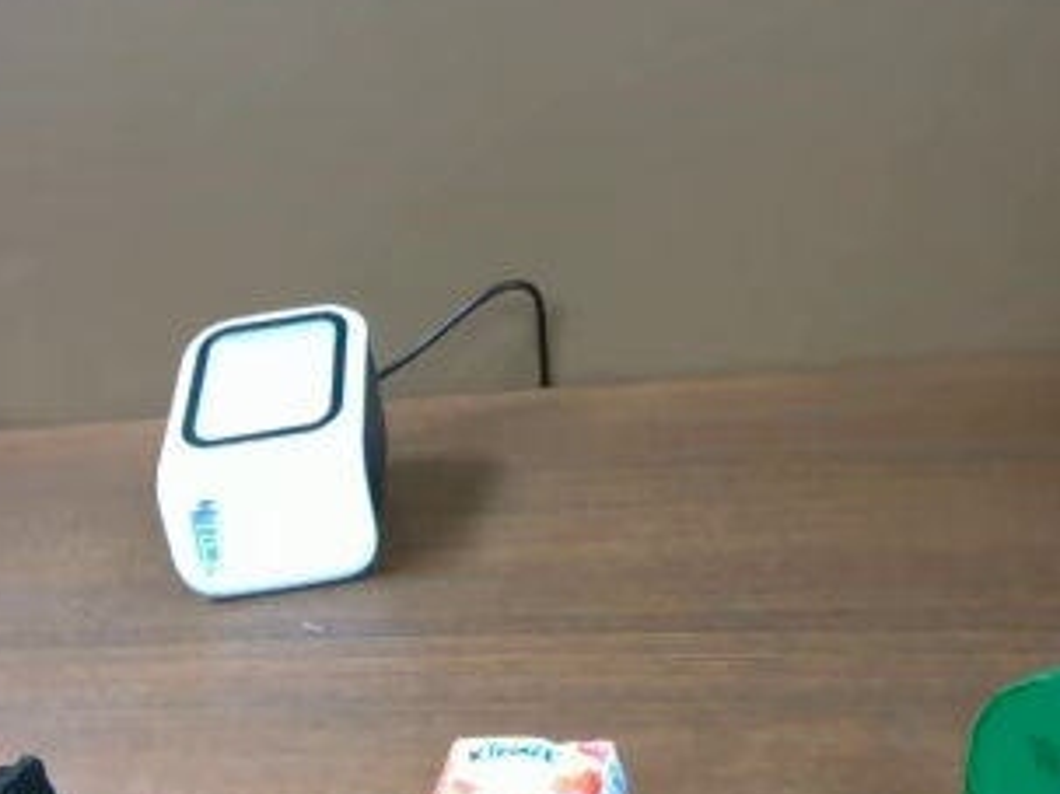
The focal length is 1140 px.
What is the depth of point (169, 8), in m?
0.581
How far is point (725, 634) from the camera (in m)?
0.424
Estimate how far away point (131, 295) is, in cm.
66.3
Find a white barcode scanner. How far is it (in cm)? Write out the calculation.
Position in the image: (271, 463)
Endpoints: (160, 467), (382, 436)
Size in pixels = √((382 − 160)² + (467 − 436)²) = 224 px
Actual size ≈ 9.4 cm
Depth = focal length × actual size / size in pixels = 1140 × 9.4 / 224 = 47.8 cm
